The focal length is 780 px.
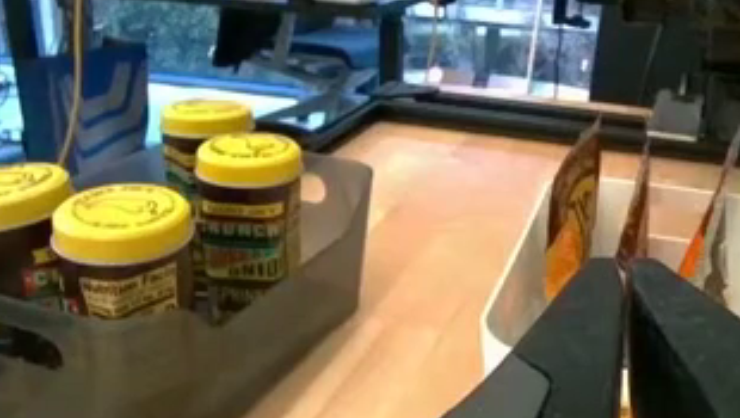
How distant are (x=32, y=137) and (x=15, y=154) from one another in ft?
1.010

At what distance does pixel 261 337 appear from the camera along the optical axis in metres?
0.381

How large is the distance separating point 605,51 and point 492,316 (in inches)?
35.92

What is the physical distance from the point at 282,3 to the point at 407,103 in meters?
1.333

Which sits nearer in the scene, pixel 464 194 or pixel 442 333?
pixel 442 333

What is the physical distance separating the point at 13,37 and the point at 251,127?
8.616 feet

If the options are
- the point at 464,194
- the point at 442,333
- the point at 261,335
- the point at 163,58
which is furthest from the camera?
the point at 163,58

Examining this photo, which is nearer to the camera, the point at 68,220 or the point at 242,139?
the point at 68,220

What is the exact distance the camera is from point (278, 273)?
40.6cm

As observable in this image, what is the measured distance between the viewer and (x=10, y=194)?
34.2 cm

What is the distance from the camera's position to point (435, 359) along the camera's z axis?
0.418 meters

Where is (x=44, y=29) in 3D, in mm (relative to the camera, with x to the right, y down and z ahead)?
(-1060, -604, 2809)

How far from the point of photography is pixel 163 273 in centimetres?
32.3

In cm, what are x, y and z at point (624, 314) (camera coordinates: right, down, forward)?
(2.9, 1.2, 8.4)

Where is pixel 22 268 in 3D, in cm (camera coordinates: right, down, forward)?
(-13.5, 2.3, 34.5)

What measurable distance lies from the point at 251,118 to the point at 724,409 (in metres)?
0.417

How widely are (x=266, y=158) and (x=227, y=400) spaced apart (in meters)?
0.111

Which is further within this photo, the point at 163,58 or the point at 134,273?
the point at 163,58

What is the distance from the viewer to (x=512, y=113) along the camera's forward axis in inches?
31.62

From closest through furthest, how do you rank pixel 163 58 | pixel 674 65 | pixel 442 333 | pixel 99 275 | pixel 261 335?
pixel 99 275
pixel 261 335
pixel 442 333
pixel 674 65
pixel 163 58

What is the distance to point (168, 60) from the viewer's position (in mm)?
3615

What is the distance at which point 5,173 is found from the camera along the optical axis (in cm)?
36.0

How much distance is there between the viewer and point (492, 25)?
3.463m
